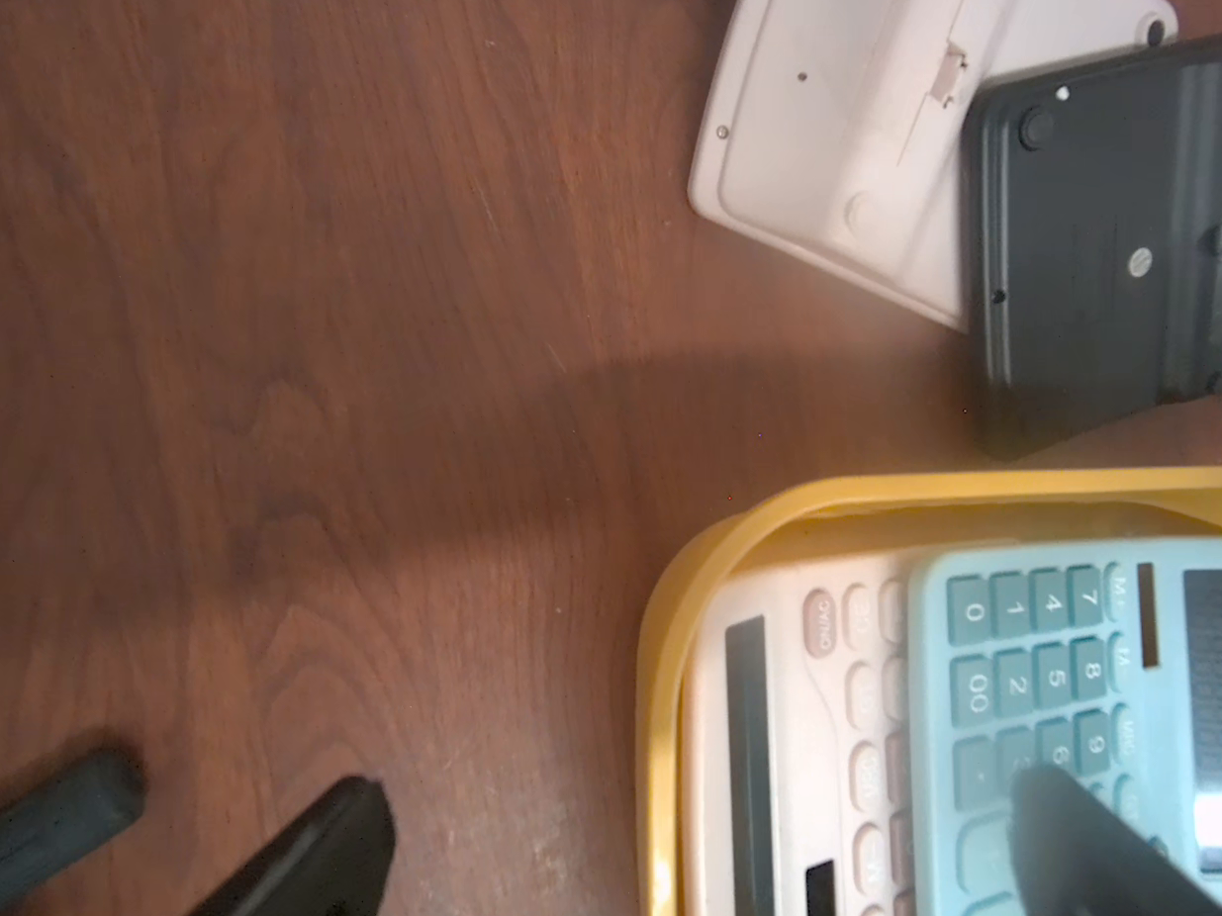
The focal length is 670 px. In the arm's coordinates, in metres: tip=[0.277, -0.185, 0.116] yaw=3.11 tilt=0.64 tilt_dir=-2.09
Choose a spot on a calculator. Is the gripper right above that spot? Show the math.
Calculator: at (1092, 654)
Going straight down, the gripper lands at: (585, 632)
Error right in the picture: about 0.126 m
Error up in the picture: about -0.002 m
Picture right, in the arm's axes = (cos(yaw), sin(yaw)) = (cos(3.11), sin(3.11)) = (-1.000, 0.032)
Picture up, in the arm's axes = (-sin(yaw), cos(yaw)) = (-0.032, -1.000)
Move = error right * picture right + error up * picture up = 0.126 * (-1.000, 0.032) + (-0.002) * (-0.032, -1.000) = (-0.126, 0.006) m
Target = tip + move = (0.277, -0.185) + (-0.126, 0.006) = (0.151, -0.179) m
Length of the move = sqrt((-0.126)^2 + 0.006^2) = 0.126 m
Lined up (within 0.02 m)? 0.126 >= 0.02, so no
